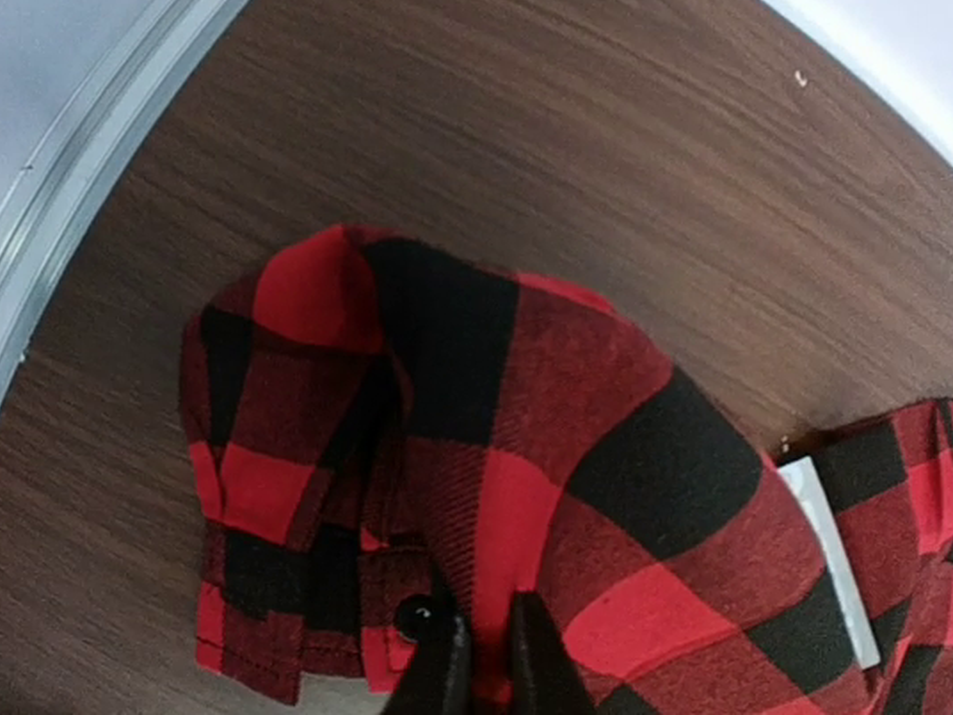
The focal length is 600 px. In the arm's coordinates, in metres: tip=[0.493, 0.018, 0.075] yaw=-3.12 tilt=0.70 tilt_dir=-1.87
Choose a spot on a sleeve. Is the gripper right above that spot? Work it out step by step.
Sleeve: pixel (489, 449)
Spot straight below the gripper: (493, 616)
Offset right in the image ≈ -0.001 m
Offset up in the image ≈ 0.029 m
Image right, in the arm's axes = (cos(yaw), sin(yaw)) = (cos(-3.12), sin(-3.12)) = (-1.000, -0.022)
Image up, in the arm's axes = (-sin(yaw), cos(yaw)) = (0.022, -1.000)
Move = offset right · image right + offset up · image up = -0.001 · (-1.000, -0.022) + 0.029 · (0.022, -1.000) = (0.002, -0.029) m
Target = tip + move = (0.493, 0.018) + (0.002, -0.029) = (0.495, -0.011) m
Distance to move = √(0.002² + (-0.029)²) = 0.029 m
Lined up (within 0.02 m)? 0.029 ≥ 0.02, so no
